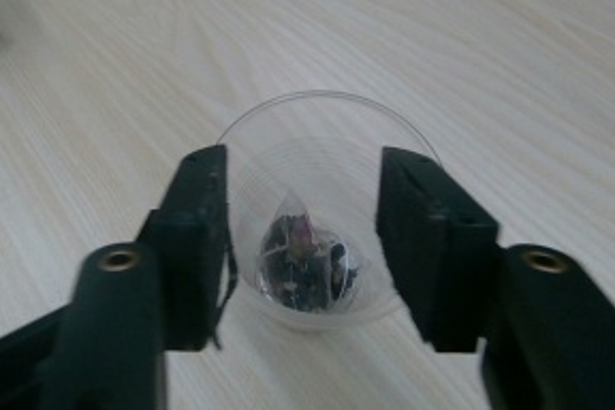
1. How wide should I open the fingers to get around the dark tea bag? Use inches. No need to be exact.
2 inches.
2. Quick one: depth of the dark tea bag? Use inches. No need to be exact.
8 inches.
